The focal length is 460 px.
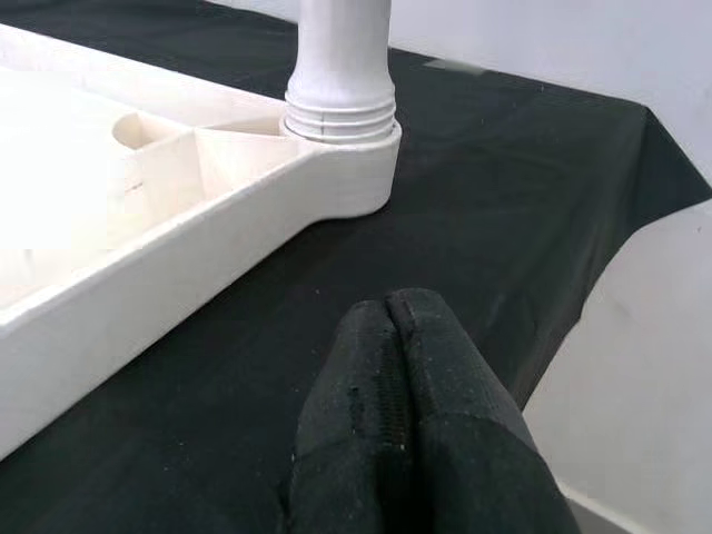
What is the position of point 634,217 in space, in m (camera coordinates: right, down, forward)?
(0.302, -0.054, 0.488)

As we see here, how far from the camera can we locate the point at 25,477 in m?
0.139

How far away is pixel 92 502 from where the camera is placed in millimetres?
137

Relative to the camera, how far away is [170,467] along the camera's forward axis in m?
0.147

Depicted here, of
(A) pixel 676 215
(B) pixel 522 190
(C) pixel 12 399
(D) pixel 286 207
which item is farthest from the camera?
(A) pixel 676 215

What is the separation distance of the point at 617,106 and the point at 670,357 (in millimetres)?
354

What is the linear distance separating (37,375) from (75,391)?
0.022m

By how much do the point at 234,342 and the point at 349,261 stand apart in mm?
72

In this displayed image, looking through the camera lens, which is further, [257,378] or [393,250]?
[393,250]

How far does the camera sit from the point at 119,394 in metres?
0.164

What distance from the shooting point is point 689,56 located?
438mm

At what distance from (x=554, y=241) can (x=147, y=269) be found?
0.216 m

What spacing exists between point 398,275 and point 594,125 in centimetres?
30.2

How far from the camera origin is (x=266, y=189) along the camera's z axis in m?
0.196

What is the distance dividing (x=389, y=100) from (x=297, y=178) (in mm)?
66

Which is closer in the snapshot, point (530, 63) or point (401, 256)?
point (401, 256)

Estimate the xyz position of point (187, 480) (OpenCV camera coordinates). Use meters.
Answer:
(-0.056, 0.069, 0.144)

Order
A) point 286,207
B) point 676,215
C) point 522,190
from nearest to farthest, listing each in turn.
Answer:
point 286,207
point 522,190
point 676,215

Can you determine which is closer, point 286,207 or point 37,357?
point 37,357

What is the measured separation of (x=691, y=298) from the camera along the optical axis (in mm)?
539

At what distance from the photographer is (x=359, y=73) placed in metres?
0.217

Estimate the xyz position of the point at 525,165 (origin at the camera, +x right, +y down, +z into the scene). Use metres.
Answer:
(0.124, -0.076, 0.333)

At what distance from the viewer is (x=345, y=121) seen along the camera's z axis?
0.730ft
